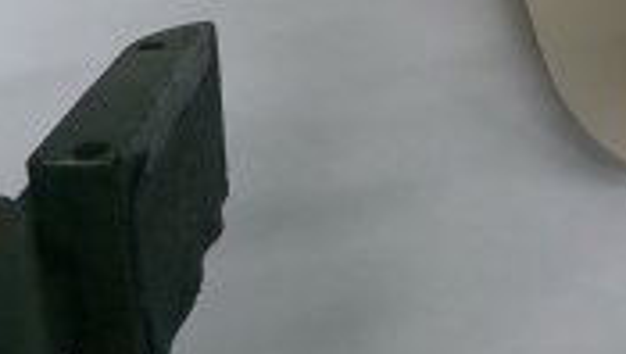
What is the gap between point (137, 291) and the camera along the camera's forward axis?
0.081m

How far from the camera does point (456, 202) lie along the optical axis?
0.152m

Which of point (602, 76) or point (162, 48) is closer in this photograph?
point (162, 48)

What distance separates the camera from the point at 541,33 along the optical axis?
0.509 feet

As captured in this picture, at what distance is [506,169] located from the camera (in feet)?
0.505

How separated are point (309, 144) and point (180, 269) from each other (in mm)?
67

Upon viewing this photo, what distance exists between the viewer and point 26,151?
0.497 feet

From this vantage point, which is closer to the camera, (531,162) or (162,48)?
(162,48)

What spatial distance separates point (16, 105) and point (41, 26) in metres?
0.017

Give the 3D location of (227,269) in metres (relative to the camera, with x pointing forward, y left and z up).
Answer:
(0.148, 0.016, -0.017)

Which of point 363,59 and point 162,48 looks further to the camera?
point 363,59

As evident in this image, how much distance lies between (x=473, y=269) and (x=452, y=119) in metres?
0.030

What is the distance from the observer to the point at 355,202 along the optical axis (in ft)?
0.498

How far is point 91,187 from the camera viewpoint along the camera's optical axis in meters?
0.077

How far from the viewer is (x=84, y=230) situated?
7.9 centimetres

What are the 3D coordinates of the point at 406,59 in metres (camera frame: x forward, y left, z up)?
(0.158, -0.019, 0.024)

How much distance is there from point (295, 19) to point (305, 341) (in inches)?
2.51

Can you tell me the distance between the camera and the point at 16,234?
0.246 ft

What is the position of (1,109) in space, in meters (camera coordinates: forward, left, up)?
(0.153, 0.059, 0.013)

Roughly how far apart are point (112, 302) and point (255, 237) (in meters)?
0.069
